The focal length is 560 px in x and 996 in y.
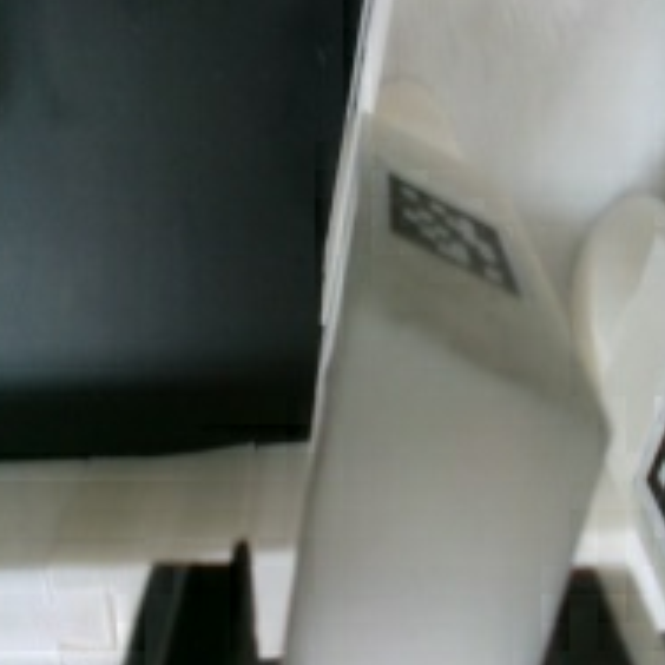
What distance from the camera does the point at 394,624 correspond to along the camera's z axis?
0.072 meters

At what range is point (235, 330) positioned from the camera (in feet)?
0.543

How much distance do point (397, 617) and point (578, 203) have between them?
0.107 m

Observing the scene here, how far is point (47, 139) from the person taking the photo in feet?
0.501

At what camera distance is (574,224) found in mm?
153

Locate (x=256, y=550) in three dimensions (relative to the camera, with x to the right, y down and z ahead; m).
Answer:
(-0.020, 0.032, 0.150)

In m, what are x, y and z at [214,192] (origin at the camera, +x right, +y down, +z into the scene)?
(-0.033, -0.022, 0.155)

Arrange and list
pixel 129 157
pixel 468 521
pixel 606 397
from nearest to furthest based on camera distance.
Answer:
pixel 468 521, pixel 606 397, pixel 129 157

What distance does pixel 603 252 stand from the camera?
0.145m

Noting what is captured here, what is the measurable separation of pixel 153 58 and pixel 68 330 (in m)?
0.054

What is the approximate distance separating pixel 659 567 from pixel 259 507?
0.098 meters

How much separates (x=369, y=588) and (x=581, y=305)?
101mm

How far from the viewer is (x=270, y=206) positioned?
0.156 metres

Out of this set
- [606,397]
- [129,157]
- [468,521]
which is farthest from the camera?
[129,157]

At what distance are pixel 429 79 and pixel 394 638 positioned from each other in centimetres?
9.5

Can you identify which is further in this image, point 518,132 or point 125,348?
point 125,348

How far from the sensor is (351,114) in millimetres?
149

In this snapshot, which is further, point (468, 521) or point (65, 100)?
point (65, 100)

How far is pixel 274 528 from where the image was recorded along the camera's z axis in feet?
0.504

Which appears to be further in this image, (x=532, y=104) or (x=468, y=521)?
(x=532, y=104)

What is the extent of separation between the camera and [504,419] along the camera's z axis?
0.068 metres

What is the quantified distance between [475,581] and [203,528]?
0.101m

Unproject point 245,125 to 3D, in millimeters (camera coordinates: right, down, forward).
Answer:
(-23, -31, 151)
